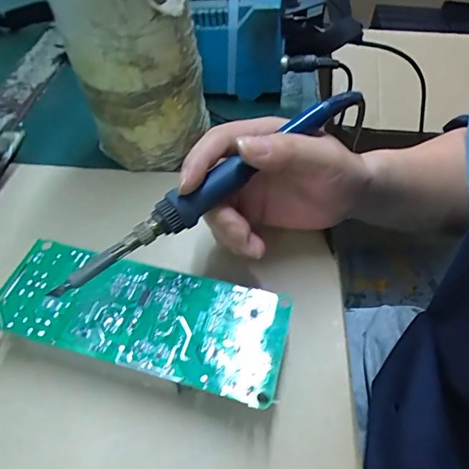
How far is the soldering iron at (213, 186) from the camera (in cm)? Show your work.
Opposite edges: (57, 296), (348, 91)
Actual span across the view: about 19.9 cm
Span in pixels = sqrt((348 - 57)^2 + (296 - 91)^2) = 356 px
Focal length: about 410 px
Depth = focal length * actual span / span in pixels = 410 * 19.9 / 356 = 22.9 cm
